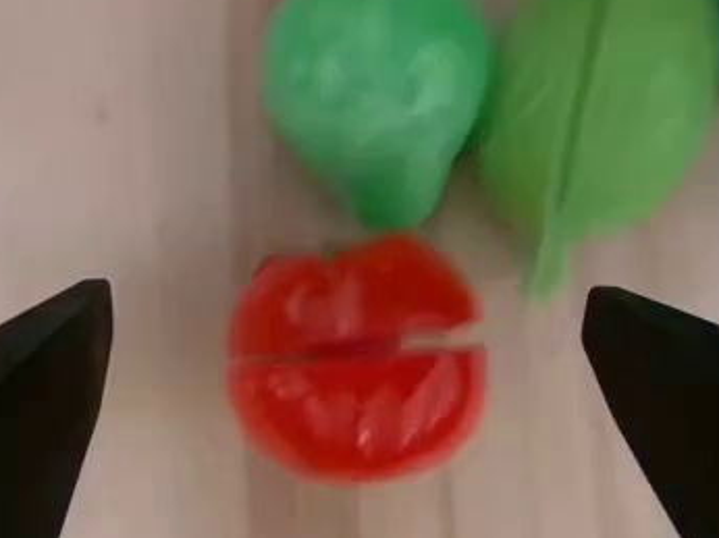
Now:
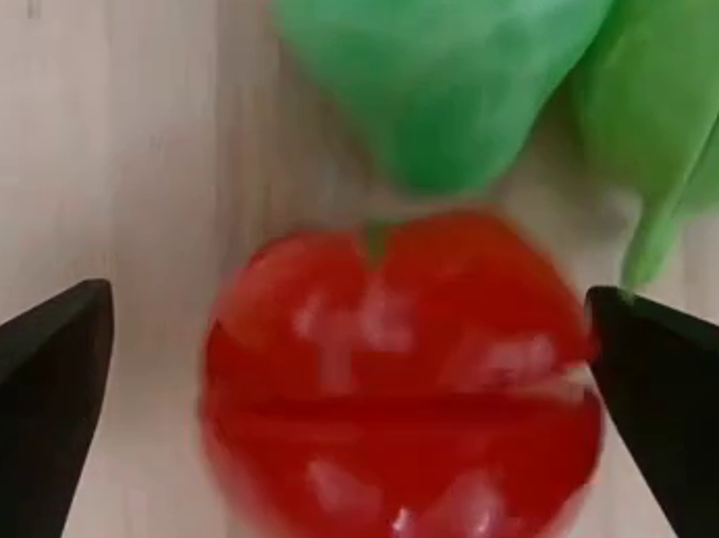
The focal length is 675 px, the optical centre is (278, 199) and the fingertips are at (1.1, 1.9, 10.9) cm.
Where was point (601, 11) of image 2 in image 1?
[471, 113]
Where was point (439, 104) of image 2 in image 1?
[377, 170]
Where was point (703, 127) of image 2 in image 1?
[551, 187]
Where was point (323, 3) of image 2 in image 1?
[297, 110]
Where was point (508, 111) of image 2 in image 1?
[421, 173]
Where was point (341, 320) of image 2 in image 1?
[318, 307]
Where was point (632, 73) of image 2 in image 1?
[503, 150]
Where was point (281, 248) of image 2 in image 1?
[274, 262]
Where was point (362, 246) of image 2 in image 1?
[326, 257]
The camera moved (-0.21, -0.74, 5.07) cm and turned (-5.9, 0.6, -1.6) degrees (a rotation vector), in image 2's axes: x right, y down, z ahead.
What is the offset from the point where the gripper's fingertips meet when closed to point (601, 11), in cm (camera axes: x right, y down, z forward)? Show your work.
Match in image 1: (471, 113)
Lens distortion: small
Corrected for the turn = (471, 113) rotated by (5.9, -0.6, 1.6) degrees = (470, 47)
Shift in x = 470 - 601 = -131 px
Pixels from centre = 470 - 278 = 192 px
Depth = (focal length * move right - pixels from centre * move ahead) / shift = (675 * (-0.21) - 192 * 5.07) / (-131) = (-141.75 - 973.44) / (-131) = -1115.19 / (-131) = 8.5 cm
Right of the camera = (x - centre x) * depth / focal length = (601 - 278) * 8.5 / 675 = 4.1 cm
Down from the camera = (y - centre y) * depth / focal length = (11 - 199) * 8.5 / 675 = -2.4 cm
Offset = (right, down, depth) - fingertips = (4.1, -2.4, 8.5) - (1.1, 1.9, 10.9) = (3.0, -4.3, -2.4) cm
Is that point where the fingertips would close? no
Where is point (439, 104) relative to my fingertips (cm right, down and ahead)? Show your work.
Match in image 1: (377, 170)
Lens distortion: small
Corrected for the turn = (377, 170) rotated by (5.9, -0.6, 1.6) degrees = (372, 103)
Shift in x = 372 - 439 = -67 px
Pixels from centre = 372 - 278 = 94 px
Depth = (focal length * move right - pixels from centre * move ahead) / shift = (675 * (-0.21) - 94 * 5.07) / (-67) = (-141.75 - 476.58) / (-67) = -618.33 / (-67) = 9.2 cm
Right of the camera = (x - centre x) * depth / focal length = (439 - 278) * 9.2 / 675 = 2.2 cm
Down from the camera = (y - centre y) * depth / focal length = (104 - 199) * 9.2 / 675 = -1.3 cm
Offset = (right, down, depth) - fingertips = (2.2, -1.3, 9.2) - (1.1, 1.9, 10.9) = (1.1, -3.2, -1.7) cm
Is that point where the fingertips would close? no
